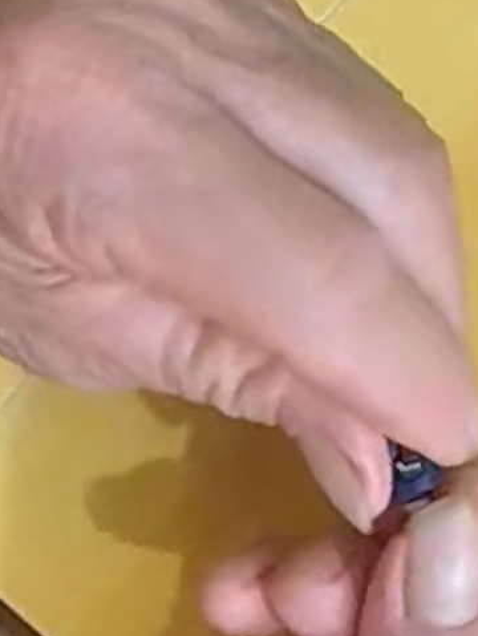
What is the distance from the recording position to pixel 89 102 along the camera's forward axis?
12.3 cm

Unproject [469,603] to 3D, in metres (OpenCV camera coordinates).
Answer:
(0.033, 0.040, 0.150)

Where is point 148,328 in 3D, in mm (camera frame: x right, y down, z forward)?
(-13, 1, 151)

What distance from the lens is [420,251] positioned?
138 mm

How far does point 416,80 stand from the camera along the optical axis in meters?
0.22

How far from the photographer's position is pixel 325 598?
0.16 metres

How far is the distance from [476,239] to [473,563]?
88mm

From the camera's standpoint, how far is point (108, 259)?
130 millimetres

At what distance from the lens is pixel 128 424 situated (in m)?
0.22

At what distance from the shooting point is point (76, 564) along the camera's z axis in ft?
0.72

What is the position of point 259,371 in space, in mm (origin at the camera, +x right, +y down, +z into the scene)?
(3, 7, 150)

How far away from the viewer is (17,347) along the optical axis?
16.1 cm

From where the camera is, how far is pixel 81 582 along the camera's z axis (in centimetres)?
21.9
